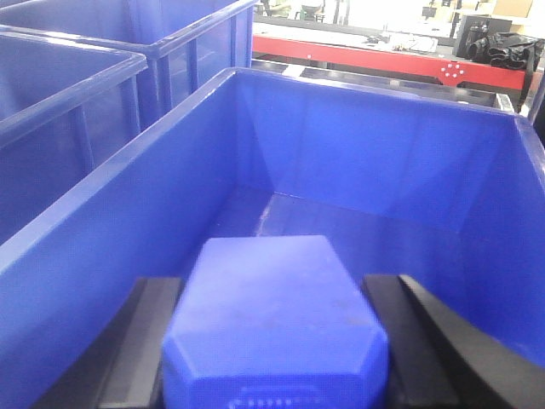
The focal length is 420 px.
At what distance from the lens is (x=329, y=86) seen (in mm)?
512

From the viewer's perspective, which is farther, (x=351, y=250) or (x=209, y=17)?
(x=209, y=17)

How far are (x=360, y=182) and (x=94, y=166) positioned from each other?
13.10 inches

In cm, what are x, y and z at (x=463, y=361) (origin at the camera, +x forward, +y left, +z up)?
(7.4, -3.3, -2.9)

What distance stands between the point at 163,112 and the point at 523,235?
49.7 cm

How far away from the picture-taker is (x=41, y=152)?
0.423 meters

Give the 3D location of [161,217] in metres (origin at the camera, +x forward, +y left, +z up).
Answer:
(0.404, 0.107, -0.025)

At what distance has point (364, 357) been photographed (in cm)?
7.2

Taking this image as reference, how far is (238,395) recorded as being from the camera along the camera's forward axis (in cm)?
6.8

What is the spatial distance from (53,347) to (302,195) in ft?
1.216

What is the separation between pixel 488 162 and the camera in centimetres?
49.6

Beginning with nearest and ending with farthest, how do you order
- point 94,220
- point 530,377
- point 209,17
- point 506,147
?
point 530,377 → point 94,220 → point 506,147 → point 209,17

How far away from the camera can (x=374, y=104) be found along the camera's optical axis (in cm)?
50.3

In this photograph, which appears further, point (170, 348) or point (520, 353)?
point (520, 353)

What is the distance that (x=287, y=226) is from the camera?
21.23 inches

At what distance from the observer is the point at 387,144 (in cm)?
52.1

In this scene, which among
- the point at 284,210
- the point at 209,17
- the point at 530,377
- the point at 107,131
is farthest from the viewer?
the point at 209,17

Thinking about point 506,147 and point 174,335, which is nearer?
point 174,335

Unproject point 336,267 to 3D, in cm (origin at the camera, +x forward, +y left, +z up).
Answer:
(10.0, -1.5, -1.8)

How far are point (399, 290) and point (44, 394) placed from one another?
0.246 feet

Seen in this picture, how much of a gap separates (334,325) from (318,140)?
1.561ft

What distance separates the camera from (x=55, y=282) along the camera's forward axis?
0.279 metres

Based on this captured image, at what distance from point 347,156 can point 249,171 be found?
141 mm
